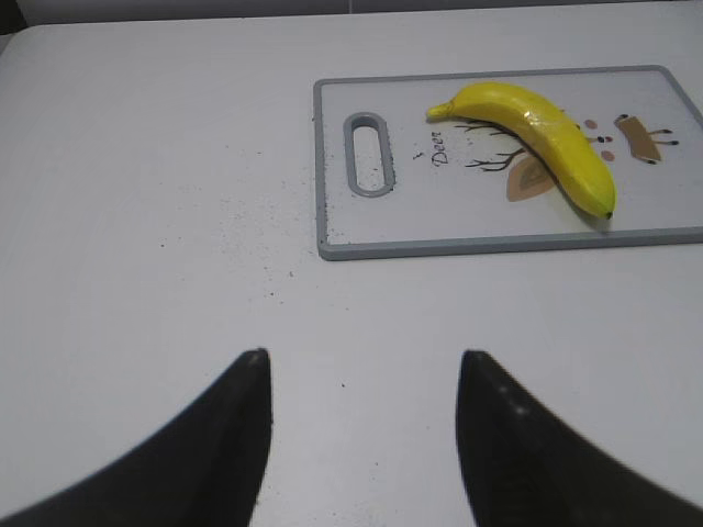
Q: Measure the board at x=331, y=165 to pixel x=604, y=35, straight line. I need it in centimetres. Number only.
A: 35.4
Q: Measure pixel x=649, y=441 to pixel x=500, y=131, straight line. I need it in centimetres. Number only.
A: 28.3
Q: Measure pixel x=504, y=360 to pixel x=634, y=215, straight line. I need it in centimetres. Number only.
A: 17.1
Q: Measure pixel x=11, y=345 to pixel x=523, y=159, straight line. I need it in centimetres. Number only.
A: 42.0
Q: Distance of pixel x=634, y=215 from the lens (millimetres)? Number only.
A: 427
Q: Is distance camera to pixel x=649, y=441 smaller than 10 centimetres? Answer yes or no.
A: no
